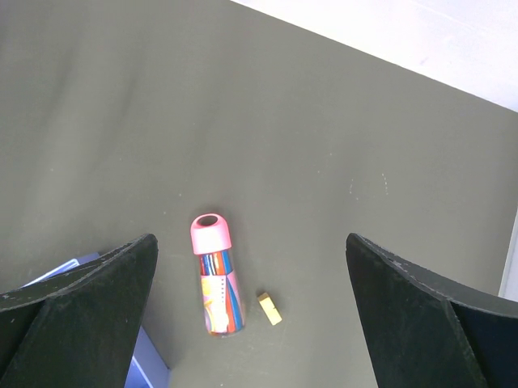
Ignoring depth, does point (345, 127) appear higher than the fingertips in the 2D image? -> yep
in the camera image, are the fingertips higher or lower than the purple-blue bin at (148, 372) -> higher
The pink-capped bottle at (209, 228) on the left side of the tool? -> yep
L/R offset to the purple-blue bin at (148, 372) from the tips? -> left 0.106 meters
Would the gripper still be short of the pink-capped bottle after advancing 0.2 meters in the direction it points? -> nope
